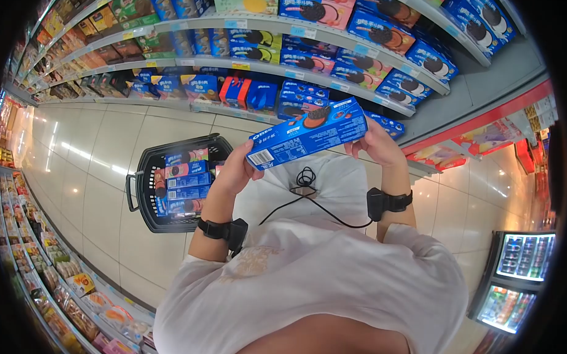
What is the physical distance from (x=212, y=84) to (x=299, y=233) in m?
0.91

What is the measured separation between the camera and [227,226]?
368mm

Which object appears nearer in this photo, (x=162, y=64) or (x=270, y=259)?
(x=270, y=259)

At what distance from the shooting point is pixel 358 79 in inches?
26.73

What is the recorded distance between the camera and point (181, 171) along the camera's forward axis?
2.413 ft

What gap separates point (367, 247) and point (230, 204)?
0.873 ft

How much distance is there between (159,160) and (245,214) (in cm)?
59.9

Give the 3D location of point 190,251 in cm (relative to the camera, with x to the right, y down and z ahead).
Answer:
(-20.3, 16.8, 36.0)

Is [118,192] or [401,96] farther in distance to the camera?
[118,192]

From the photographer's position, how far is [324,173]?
751mm

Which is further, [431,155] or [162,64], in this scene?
[431,155]

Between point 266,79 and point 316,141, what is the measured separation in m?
0.77

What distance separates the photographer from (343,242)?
0.853 feet

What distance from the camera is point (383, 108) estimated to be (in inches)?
44.08

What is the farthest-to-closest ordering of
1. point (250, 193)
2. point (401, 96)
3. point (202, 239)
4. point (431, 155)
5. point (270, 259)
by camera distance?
point (431, 155), point (401, 96), point (250, 193), point (202, 239), point (270, 259)

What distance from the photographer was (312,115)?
1.003 feet

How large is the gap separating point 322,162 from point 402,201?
1.477 ft

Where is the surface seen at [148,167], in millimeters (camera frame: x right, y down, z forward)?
(-630, -39, 722)

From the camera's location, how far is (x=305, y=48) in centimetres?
61.6

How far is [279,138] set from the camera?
30.9 centimetres

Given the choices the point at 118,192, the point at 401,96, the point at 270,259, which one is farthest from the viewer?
the point at 118,192

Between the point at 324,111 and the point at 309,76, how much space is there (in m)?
0.53

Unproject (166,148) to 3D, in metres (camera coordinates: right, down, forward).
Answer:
(-0.519, -0.123, 0.723)
